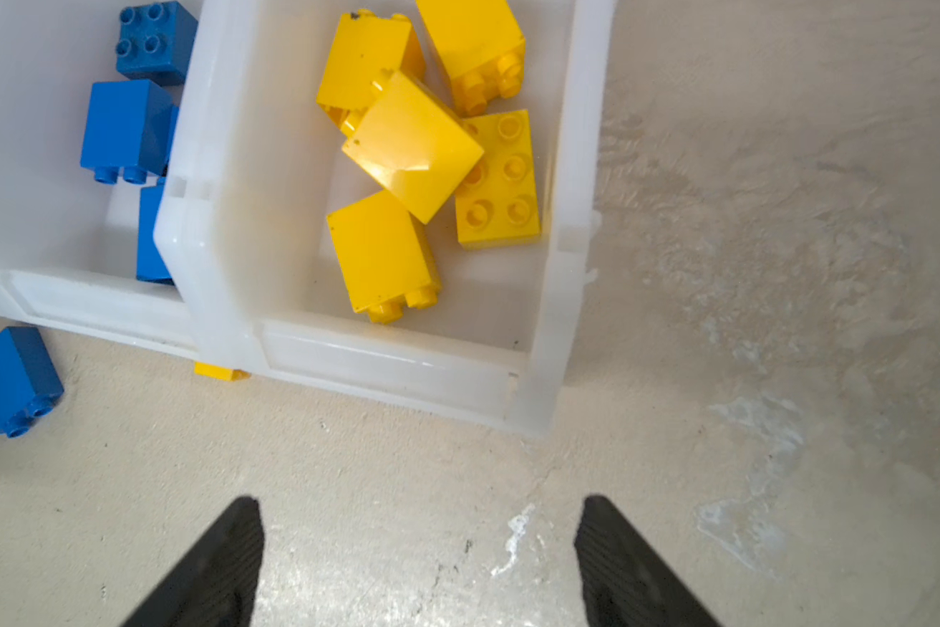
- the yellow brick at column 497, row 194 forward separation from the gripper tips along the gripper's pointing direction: 118 mm.
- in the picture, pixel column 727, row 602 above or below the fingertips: Below.
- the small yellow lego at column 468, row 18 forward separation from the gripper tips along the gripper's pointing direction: 148 mm.
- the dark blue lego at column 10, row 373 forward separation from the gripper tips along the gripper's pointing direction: 125 mm.
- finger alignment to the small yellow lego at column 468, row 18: Right: 21 mm and up: 79 mm.
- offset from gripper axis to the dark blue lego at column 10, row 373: Left: 196 mm and down: 66 mm.
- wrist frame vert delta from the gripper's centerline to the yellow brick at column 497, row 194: Up: 21 mm.
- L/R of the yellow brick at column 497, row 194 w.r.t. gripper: Right.
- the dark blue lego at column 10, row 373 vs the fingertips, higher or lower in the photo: Higher.
